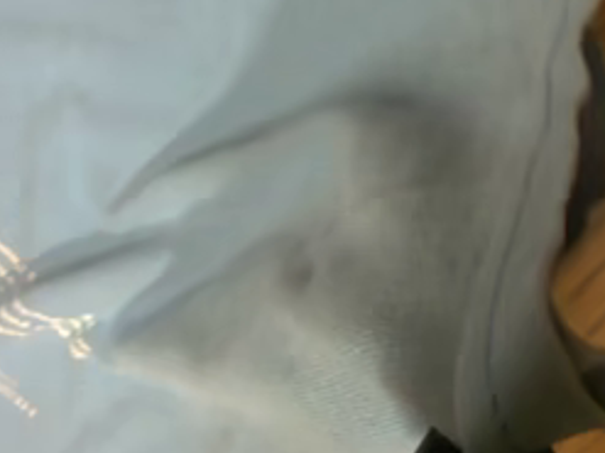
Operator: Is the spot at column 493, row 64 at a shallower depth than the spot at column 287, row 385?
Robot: Yes
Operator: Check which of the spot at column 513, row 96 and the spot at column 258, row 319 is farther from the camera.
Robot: The spot at column 258, row 319
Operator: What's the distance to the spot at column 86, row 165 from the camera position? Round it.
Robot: 11 inches
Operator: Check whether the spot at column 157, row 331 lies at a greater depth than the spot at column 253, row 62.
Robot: Yes
